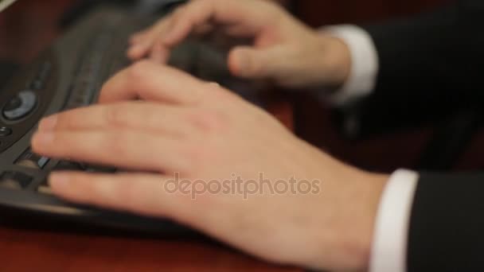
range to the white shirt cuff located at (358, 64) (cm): 67.2
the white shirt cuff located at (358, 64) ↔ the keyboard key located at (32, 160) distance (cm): 30.6
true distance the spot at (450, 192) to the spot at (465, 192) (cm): 0.9
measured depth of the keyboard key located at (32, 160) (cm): 49.5
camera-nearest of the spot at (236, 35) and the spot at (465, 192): spot at (465, 192)
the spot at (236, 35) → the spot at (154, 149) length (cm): 19.7
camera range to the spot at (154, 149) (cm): 47.7
